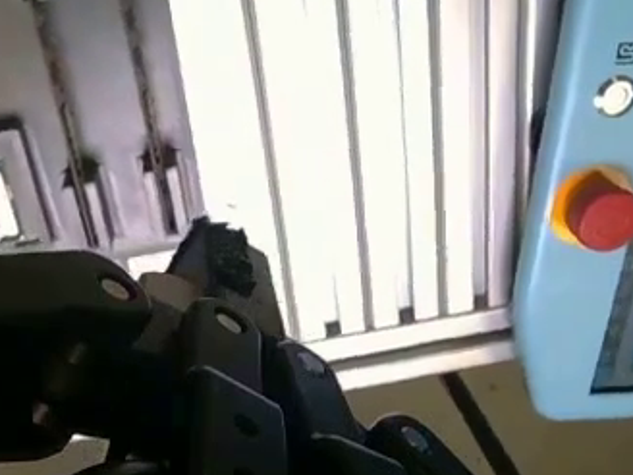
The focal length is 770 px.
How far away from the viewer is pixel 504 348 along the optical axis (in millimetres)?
430

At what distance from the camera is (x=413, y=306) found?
41.1cm

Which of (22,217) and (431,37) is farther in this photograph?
(431,37)

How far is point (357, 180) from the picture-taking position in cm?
37.7

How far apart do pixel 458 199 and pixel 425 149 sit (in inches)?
1.27

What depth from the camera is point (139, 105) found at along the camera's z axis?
1.089 ft

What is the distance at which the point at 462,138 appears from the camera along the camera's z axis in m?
0.38

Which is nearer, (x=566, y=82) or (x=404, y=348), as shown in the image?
(x=566, y=82)

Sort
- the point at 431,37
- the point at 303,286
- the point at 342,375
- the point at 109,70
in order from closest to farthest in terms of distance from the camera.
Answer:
the point at 109,70 < the point at 431,37 < the point at 303,286 < the point at 342,375

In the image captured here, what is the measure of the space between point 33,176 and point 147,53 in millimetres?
74

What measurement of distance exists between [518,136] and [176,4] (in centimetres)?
17.1

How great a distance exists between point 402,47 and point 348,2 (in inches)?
1.25

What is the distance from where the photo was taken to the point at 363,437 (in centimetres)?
11.6

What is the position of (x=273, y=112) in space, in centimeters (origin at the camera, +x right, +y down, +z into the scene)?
(-2.0, -5.6, 35.3)

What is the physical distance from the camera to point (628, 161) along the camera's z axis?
0.36m

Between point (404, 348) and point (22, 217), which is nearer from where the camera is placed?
point (22, 217)

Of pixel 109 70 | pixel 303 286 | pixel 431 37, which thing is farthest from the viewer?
pixel 303 286

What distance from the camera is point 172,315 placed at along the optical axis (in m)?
0.12

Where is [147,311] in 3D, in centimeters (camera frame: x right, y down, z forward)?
(-2.4, 1.1, 10.8)

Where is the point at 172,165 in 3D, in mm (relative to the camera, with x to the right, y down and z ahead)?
(-65, -32, 342)

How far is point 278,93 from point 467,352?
178 millimetres

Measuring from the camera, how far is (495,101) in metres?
0.37

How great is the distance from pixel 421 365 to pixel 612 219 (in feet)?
0.42
